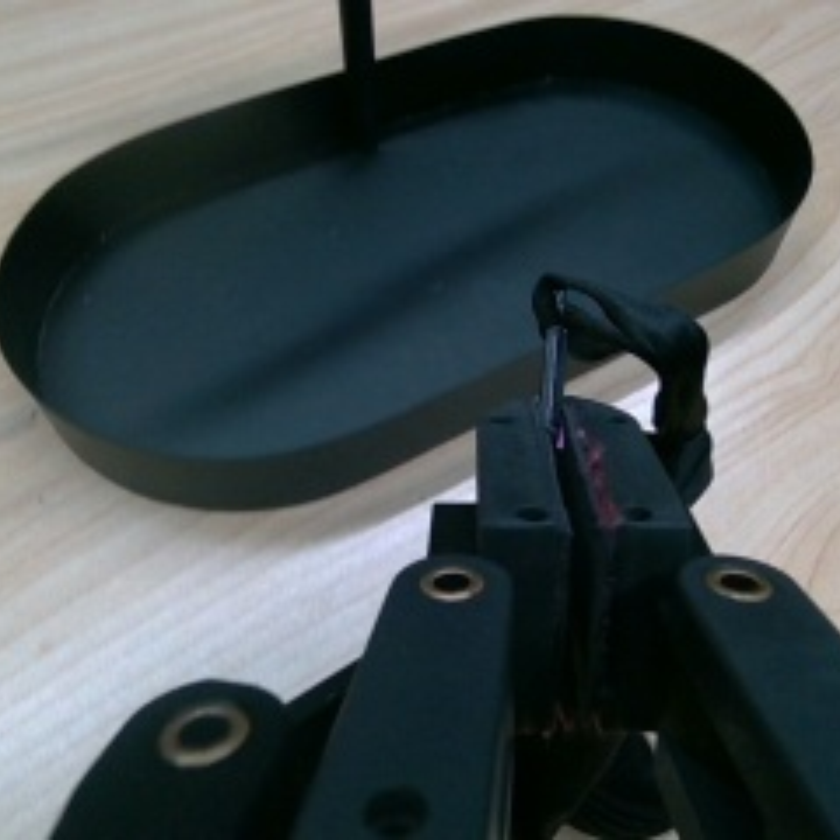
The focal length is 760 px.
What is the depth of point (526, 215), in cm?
29.7
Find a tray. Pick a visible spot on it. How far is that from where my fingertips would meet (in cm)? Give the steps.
Where the fingertips would meet: pixel (545, 464), depth ≈ 11.2 cm
Tray: pixel (173, 470), depth ≈ 20.3 cm
Ahead = object depth - fingertip depth = 20.3 - 11.2 = 9.1 cm
Right of the fingertips ≈ -9.1 cm
Down from the fingertips ≈ 0.7 cm
Total distance = sqrt(ahead^2 + right^2 + down^2) = sqrt(9.1^2 + (-9.1)^2 + 0.7^2) = 12.9 cm
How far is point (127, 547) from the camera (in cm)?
21.3
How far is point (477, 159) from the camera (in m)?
0.315
